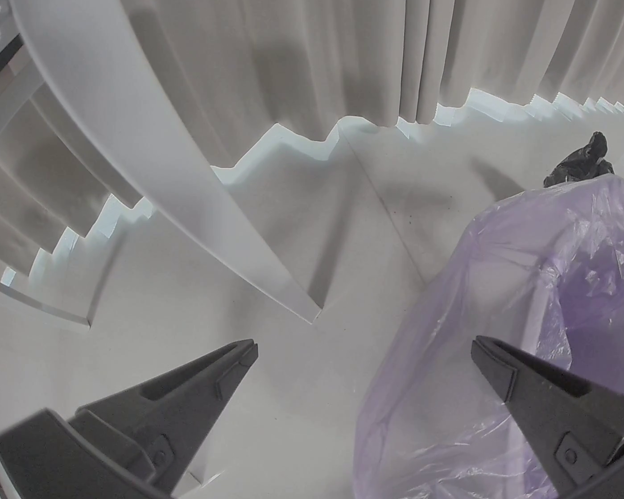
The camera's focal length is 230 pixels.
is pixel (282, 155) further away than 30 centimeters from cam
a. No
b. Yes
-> b
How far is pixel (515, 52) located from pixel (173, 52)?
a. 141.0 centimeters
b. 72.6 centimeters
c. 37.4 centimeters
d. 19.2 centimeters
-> b
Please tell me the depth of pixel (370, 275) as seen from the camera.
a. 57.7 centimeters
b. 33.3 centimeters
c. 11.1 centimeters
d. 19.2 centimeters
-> b
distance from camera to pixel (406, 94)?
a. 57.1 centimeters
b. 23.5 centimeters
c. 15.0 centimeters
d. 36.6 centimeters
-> d
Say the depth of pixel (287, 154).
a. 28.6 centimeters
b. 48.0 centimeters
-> b
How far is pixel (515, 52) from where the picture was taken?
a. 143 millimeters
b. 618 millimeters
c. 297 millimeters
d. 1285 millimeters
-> c
